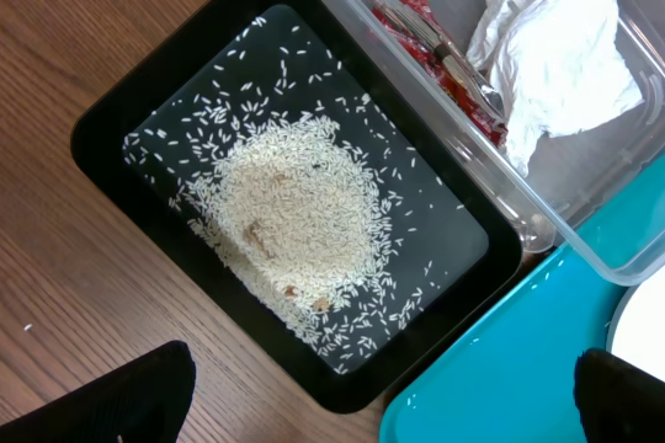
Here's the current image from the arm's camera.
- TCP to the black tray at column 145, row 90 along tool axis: 8 in
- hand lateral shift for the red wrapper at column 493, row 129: right 3 in
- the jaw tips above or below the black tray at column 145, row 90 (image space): below
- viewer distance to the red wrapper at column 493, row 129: 11 in
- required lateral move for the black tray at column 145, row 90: left
